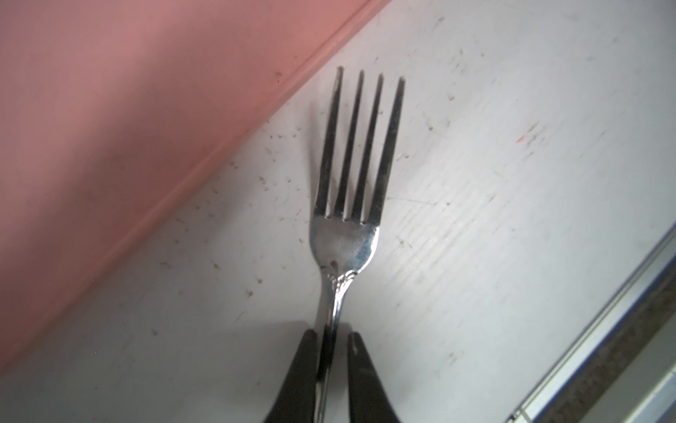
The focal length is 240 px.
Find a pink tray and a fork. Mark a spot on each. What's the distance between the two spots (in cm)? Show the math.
Pink tray: pixel (139, 87), depth ~ 9.0 cm
Fork: pixel (343, 235), depth ~ 9.2 cm
Gap across the image ~ 9.4 cm
Depth gap = 9.2 - 9.0 = 0.2 cm
Straight-line distance = sqrt(gap across the image**2 + depth gap**2) = sqrt(9.4**2 + 0.2**2) = 9.4 cm
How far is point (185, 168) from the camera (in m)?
0.091
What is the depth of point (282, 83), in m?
0.088
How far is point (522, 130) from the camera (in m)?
0.095
